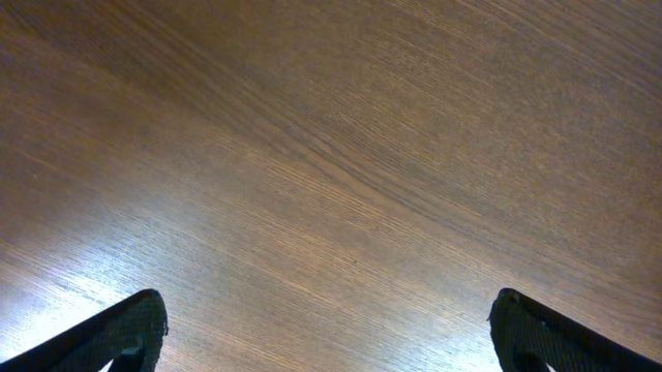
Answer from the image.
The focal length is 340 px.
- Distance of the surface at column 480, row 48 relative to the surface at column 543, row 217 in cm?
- 15.1 cm
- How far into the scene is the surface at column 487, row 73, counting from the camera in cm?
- 26.7 cm
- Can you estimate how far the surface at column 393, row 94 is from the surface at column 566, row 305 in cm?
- 24.0 cm
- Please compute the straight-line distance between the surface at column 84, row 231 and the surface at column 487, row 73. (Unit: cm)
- 37.0 cm
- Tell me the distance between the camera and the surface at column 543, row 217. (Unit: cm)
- 28.3 cm
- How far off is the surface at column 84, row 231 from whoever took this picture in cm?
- 29.6 cm
